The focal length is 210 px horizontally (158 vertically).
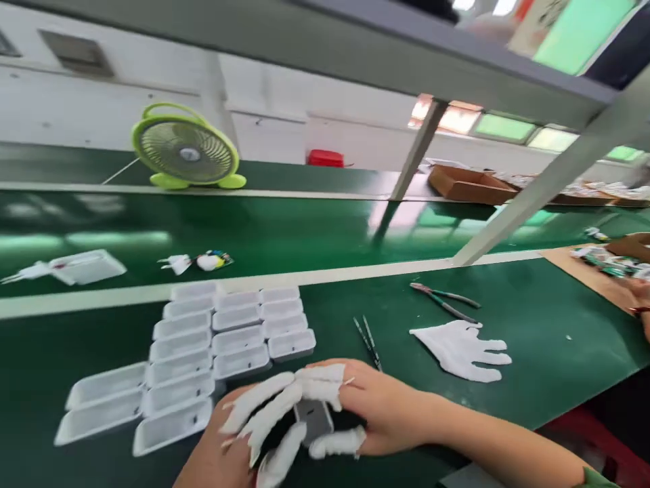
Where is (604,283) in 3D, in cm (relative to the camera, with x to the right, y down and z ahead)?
(83.4, 15.8, 48.9)

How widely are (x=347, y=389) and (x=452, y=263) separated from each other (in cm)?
46.8

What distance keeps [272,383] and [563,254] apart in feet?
3.103

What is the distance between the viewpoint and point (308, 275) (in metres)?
0.410

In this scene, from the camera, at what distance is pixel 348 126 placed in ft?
5.489

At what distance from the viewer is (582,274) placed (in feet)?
1.690

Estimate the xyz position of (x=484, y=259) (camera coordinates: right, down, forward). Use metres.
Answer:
(0.452, 0.059, 0.529)

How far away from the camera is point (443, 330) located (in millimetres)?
349

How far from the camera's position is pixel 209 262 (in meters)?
0.453

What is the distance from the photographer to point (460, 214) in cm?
95.5

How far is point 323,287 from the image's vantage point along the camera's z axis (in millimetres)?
402

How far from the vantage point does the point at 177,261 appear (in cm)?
44.3

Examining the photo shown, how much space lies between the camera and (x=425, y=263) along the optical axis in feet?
1.725

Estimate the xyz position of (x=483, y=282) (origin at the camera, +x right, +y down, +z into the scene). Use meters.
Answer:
(0.395, 0.128, 0.465)

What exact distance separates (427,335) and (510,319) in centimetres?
21.4
